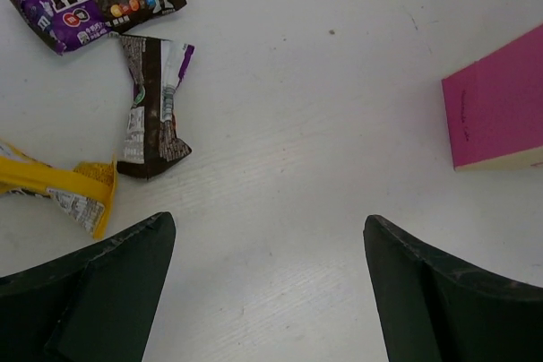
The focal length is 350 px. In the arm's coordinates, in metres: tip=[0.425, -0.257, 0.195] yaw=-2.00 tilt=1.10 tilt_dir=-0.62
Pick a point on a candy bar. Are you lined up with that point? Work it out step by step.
Candy bar: pixel (73, 9)
Where the gripper would land, going straight down: (209, 234)
Error right in the image ~ -0.118 m
Error up in the image ~ 0.172 m
Image right, in the arm's axes = (cos(yaw), sin(yaw)) = (cos(-2.00), sin(-2.00)) = (-0.416, -0.909)
Image up, in the arm's axes = (-sin(yaw), cos(yaw)) = (0.909, -0.416)
Move = error right * image right + error up * image up = -0.118 * (-0.416, -0.909) + 0.172 * (0.909, -0.416) = (0.205, 0.036) m
New position = tip + move = (0.425, -0.257) + (0.205, 0.036) = (0.630, -0.221) m
Distance to move = sqrt(0.205**2 + 0.036**2) = 0.208 m
Lined up (within 0.02 m)? 0.208 >= 0.02, so no
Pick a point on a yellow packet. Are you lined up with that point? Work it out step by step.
Yellow packet: pixel (84, 192)
Where the gripper would land, going straight down: (209, 234)
Error right in the image ~ -0.095 m
Error up in the image ~ 0.027 m
Image right, in the arm's axes = (cos(yaw), sin(yaw)) = (cos(-2.00), sin(-2.00)) = (-0.416, -0.909)
Image up, in the arm's axes = (-sin(yaw), cos(yaw)) = (0.909, -0.416)
Move = error right * image right + error up * image up = -0.095 * (-0.416, -0.909) + 0.027 * (0.909, -0.416) = (0.064, 0.075) m
New position = tip + move = (0.425, -0.257) + (0.064, 0.075) = (0.489, -0.182) m
Distance to move = sqrt(0.064**2 + 0.075**2) = 0.099 m
Lined up (within 0.02 m)? 0.099 >= 0.02, so no
